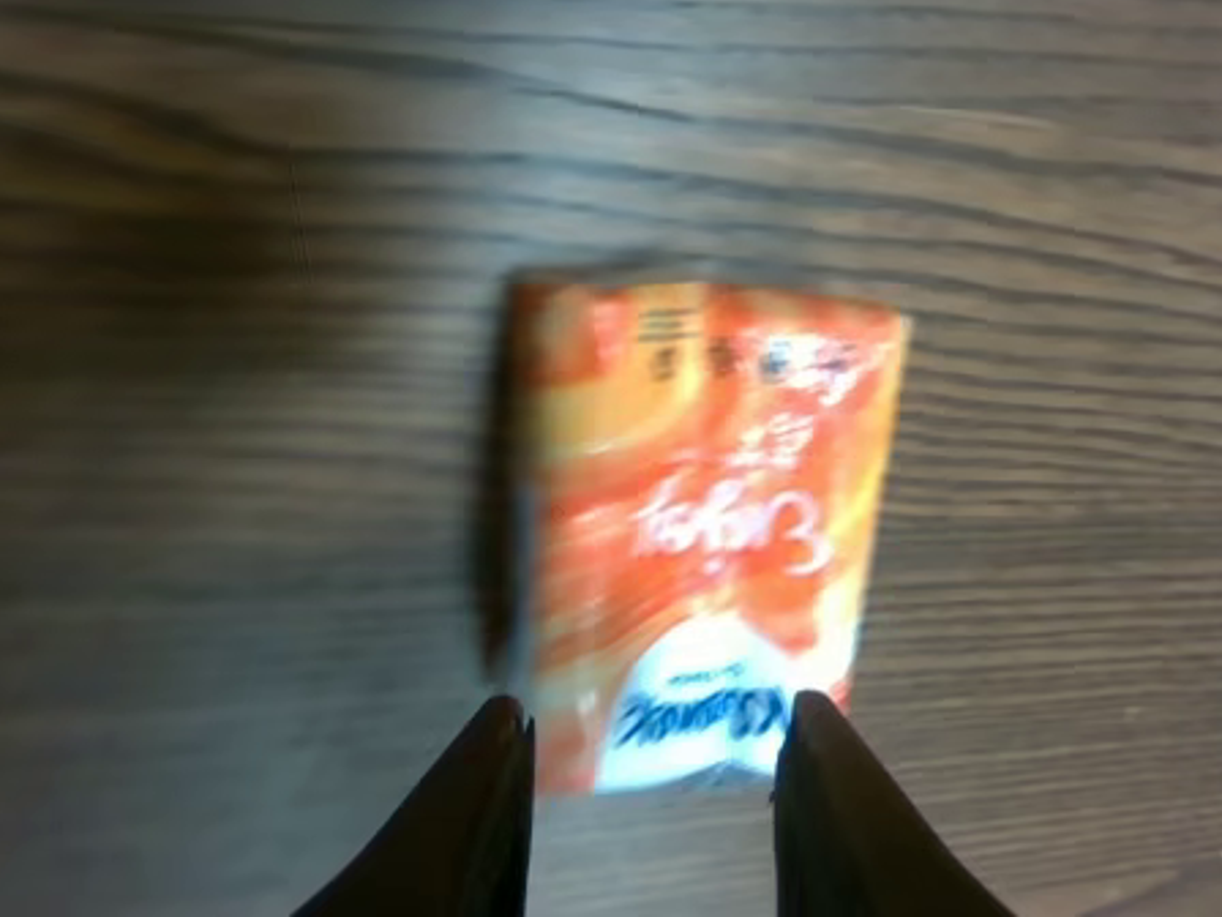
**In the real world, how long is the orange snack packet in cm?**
Around 7.1 cm, longest side.

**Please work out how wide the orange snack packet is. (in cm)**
About 5.1 cm across.

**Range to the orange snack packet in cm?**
Estimated at 11.7 cm.

